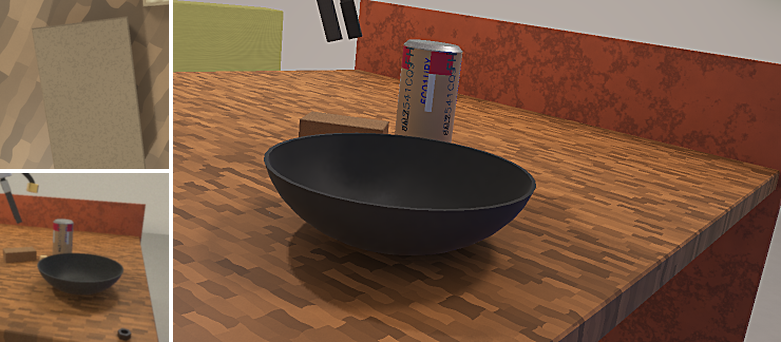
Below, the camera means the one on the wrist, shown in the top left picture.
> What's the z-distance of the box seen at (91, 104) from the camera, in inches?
Maybe 6.6 in.
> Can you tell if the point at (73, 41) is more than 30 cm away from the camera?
no
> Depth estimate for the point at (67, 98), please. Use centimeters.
It's 16.8 cm away.
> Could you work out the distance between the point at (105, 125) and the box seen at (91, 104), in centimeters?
1.3 cm
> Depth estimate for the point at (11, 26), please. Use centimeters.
I'd say 19.7 cm.
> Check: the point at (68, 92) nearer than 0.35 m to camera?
yes
